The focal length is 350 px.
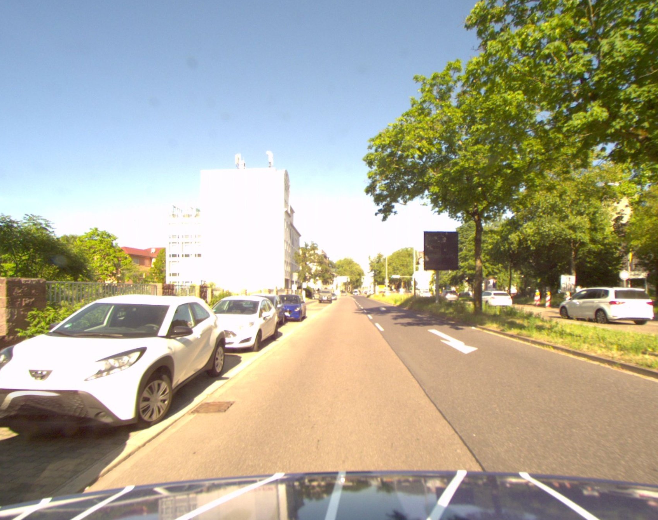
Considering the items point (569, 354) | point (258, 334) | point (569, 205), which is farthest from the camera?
point (569, 205)

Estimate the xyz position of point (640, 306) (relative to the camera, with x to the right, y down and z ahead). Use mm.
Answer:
(12449, 1865, 13515)

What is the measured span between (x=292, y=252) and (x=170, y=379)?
63413 millimetres

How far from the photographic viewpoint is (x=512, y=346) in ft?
30.0

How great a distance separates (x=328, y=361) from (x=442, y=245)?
1827 centimetres

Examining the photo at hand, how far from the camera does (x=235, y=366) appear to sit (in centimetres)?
813

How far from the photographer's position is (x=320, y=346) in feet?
35.7

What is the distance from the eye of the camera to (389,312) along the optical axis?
25.0 metres

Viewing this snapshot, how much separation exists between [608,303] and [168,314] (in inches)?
662

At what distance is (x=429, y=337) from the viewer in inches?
455

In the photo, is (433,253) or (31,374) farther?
(433,253)

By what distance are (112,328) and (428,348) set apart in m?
7.38

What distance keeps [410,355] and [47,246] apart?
20.3m

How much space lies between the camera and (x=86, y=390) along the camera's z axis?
11.8 feet

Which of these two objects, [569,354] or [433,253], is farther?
[433,253]

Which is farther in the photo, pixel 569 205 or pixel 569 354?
pixel 569 205

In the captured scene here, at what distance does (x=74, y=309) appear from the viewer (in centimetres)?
984

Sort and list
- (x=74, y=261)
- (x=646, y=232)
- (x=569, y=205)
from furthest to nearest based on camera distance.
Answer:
(x=569, y=205) → (x=646, y=232) → (x=74, y=261)

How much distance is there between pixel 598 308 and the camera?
1482 cm

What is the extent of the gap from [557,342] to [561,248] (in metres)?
32.3

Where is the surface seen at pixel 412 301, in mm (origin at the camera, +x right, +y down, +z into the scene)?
(6724, 3364, 28028)

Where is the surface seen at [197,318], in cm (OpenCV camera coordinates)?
(-224, 101, 606)

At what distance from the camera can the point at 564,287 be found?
31.9 metres
